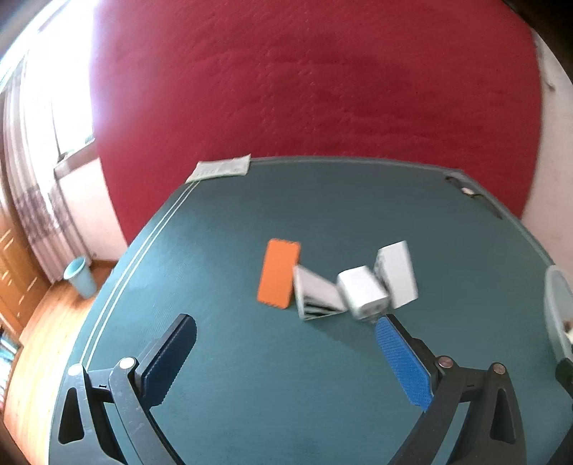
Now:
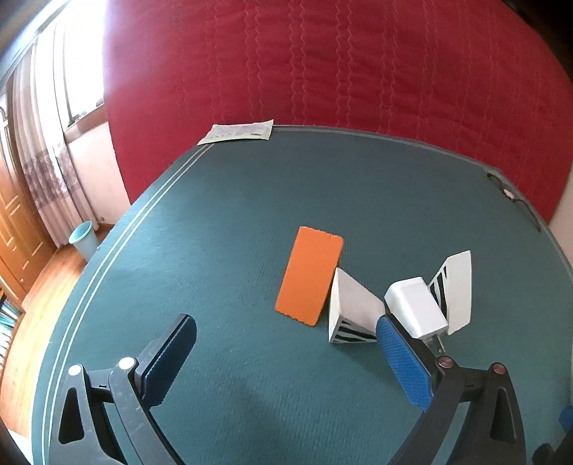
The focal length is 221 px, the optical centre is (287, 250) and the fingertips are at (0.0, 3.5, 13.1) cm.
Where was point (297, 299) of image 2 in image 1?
[271, 291]
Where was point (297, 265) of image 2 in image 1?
[269, 267]
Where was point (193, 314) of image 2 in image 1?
[192, 315]
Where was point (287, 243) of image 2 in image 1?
[262, 252]
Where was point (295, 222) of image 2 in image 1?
[268, 236]
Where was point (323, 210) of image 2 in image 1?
[291, 226]
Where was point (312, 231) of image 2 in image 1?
[278, 241]
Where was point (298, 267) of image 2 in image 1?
[270, 268]
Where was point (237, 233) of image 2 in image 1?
[225, 251]
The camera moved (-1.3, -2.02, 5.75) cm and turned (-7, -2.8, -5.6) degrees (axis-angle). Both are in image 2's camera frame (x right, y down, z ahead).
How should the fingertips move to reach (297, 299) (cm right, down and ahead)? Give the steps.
Match in image 1: (271, 291)
Lens distortion: small
Without the rotation = (271, 291) rotated by (7, 2.8, 5.6) degrees = (279, 262)
Disparity in y = 262 − 299 = -37 px
Pixels from centre = 262 − 250 = 12 px
Depth = (focal length × move down − pixels from centre × move ahead) / disparity = (221 × (-2.02) − 12 × 5.75) / (-37) = (-446.42 − 69) / (-37) = -515.42 / (-37) = 13.9 cm
Right of the camera = (x − centre x) × depth / focal length = (297 − 287) × 13.9 / 221 = 0.6 cm
Down from the camera = (y − centre y) × depth / focal length = (299 − 250) × 13.9 / 221 = 3.1 cm
Offset = (right, down, depth) − fingertips = (0.6, 3.1, 13.9) − (0.0, 3.5, 13.1) = (0.6, -0.4, 0.8) cm
Would closing now pinch that exact spot? maybe
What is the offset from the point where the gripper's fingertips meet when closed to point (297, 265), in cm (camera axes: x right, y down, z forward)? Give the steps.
Match in image 1: (269, 267)
Lens distortion: small
Without the rotation = (269, 267) rotated by (7, 2.8, 5.6) degrees = (280, 239)
Disparity in y = 239 − 265 = -26 px
Pixels from centre = 239 − 250 = -11 px
Depth = (focal length × move down − pixels from centre × move ahead) / disparity = (221 × (-2.02) − (-11) × 5.75) / (-26) = (-446.42 − (-63.25)) / (-26) = -383.17 / (-26) = 14.7 cm
Right of the camera = (x − centre x) × depth / focal length = (297 − 287) × 14.7 / 221 = 0.7 cm
Down from the camera = (y − centre y) × depth / focal length = (265 − 250) × 14.7 / 221 = 1.0 cm
Offset = (right, down, depth) − fingertips = (0.7, 1.0, 14.7) − (0.0, 3.5, 13.1) = (0.7, -2.5, 1.6) cm
Would closing now pinch that exact spot? no
